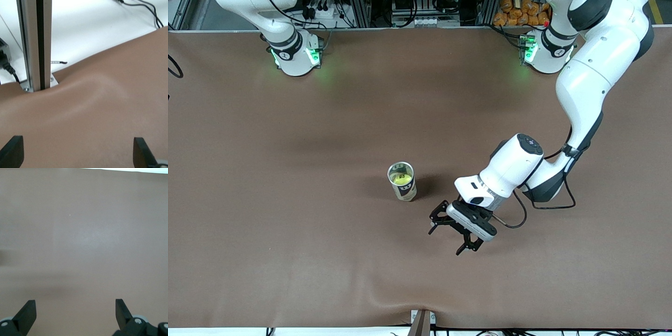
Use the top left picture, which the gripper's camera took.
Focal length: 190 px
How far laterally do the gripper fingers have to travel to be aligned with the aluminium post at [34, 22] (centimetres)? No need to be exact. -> Just about 7 cm left.
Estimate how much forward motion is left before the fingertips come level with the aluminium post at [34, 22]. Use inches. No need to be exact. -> The aluminium post at [34, 22]: 5 in.
